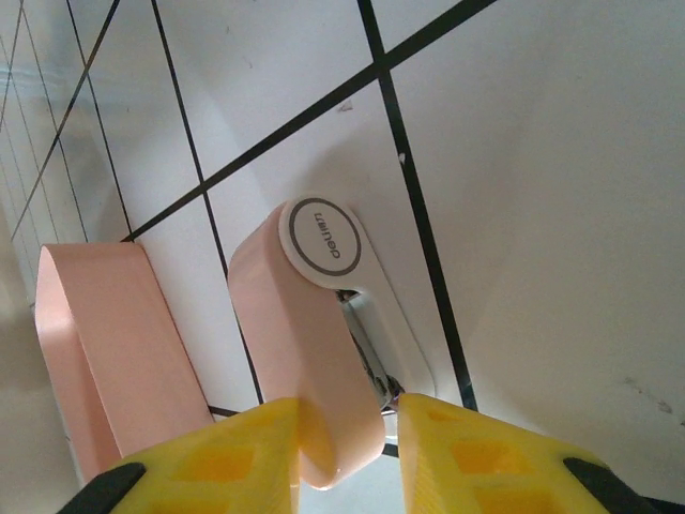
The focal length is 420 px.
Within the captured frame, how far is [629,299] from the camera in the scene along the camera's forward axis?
7.3 centimetres

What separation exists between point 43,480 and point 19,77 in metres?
0.606

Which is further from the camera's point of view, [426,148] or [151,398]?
[151,398]

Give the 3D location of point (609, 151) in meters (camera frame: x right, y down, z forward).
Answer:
(0.045, -0.019, 0.071)

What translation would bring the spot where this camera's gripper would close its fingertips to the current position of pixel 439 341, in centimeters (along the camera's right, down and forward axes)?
(2.2, -1.5, 1.1)

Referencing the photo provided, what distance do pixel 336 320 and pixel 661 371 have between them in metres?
0.062

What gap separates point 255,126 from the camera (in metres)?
0.139

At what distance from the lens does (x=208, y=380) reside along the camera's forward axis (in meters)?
0.208

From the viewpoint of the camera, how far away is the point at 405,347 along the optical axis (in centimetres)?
10.6

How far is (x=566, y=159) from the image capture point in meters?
0.075

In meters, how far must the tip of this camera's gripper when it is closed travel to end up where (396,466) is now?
0.043

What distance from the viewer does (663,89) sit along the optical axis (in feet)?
0.210

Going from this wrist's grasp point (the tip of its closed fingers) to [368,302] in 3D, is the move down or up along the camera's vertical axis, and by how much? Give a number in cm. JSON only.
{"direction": "up", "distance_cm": 2.4}

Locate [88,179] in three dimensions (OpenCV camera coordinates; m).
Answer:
(-0.172, -0.056, 0.285)

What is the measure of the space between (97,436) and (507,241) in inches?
11.91

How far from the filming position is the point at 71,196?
32.6 centimetres

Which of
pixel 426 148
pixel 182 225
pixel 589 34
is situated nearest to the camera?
pixel 589 34

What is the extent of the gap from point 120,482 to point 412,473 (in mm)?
47

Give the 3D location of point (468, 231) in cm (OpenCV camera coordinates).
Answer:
(2.8, -0.6, 9.2)

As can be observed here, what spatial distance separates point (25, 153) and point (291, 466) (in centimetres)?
48.6

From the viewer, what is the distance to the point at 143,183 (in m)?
0.217

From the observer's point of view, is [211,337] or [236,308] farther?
[211,337]

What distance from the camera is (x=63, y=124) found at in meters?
0.300

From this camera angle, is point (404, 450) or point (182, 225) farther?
point (182, 225)

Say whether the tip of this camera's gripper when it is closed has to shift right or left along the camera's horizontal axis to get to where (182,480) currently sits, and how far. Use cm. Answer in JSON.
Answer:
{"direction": "left", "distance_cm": 2.5}

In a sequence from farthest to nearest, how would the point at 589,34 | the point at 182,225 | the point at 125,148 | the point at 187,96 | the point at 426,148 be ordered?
1. the point at 125,148
2. the point at 182,225
3. the point at 187,96
4. the point at 426,148
5. the point at 589,34

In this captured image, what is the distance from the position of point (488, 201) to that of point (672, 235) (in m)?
0.032
